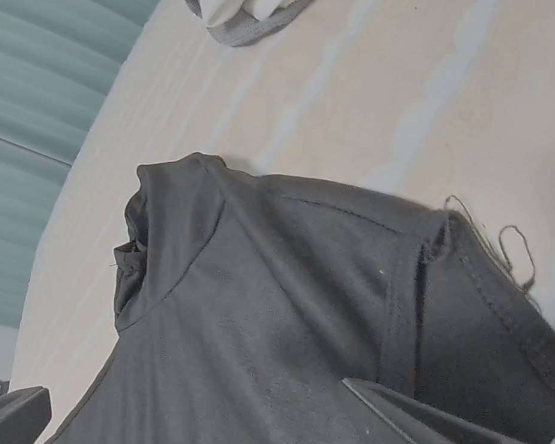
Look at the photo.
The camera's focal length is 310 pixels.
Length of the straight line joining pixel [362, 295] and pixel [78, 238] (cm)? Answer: Approx. 59.4 cm.
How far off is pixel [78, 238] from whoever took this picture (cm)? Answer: Approx. 53.5 cm.
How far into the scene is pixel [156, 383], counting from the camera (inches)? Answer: Approx. 7.3 in.
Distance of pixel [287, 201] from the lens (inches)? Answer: Approx. 6.2 in.
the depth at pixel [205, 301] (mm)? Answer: Approx. 180 mm.
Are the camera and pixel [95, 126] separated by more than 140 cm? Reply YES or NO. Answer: NO.
